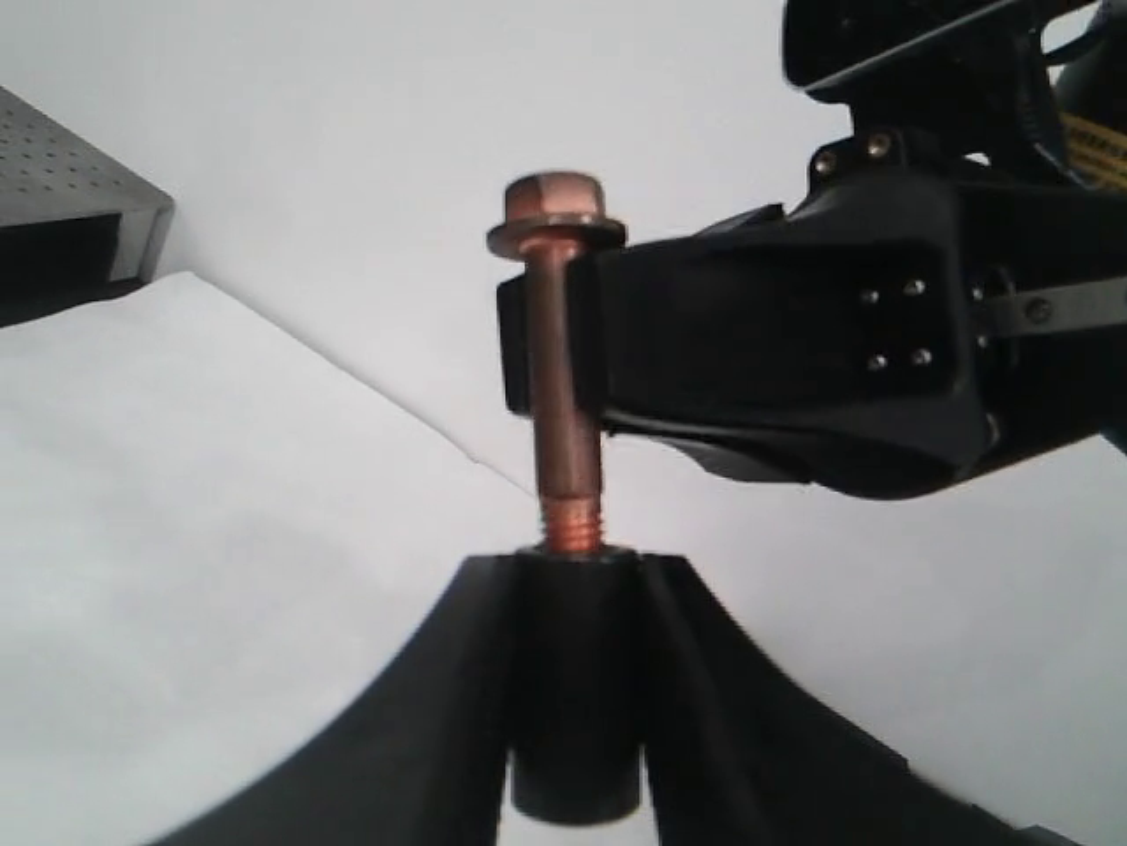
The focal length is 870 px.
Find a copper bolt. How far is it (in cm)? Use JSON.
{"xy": [557, 221], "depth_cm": 11.1}
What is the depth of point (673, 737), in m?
0.089
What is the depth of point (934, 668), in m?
0.713
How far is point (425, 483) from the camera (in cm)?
71.3
